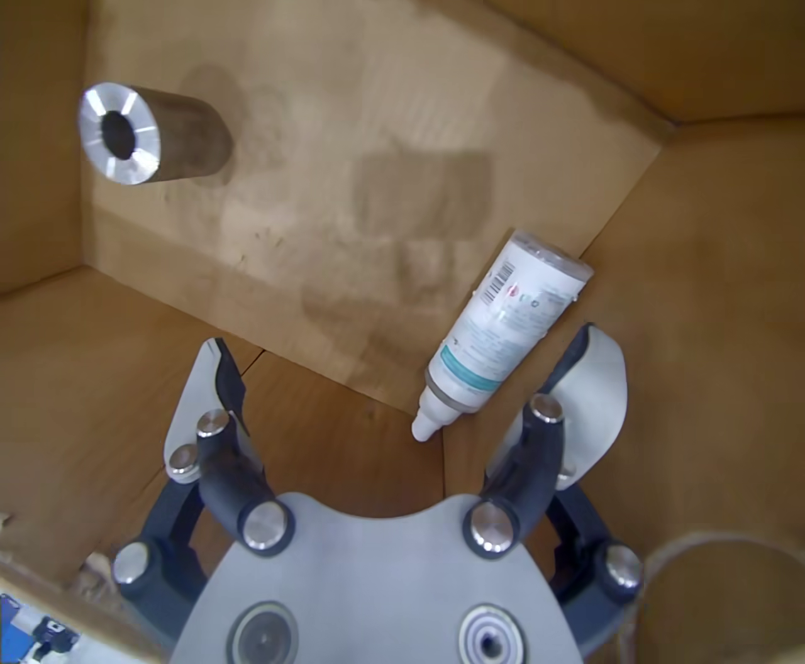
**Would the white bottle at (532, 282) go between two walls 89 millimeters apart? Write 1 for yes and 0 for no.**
1

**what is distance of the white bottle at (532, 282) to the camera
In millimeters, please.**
135 millimeters

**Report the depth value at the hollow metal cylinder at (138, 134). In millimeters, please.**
112 millimeters

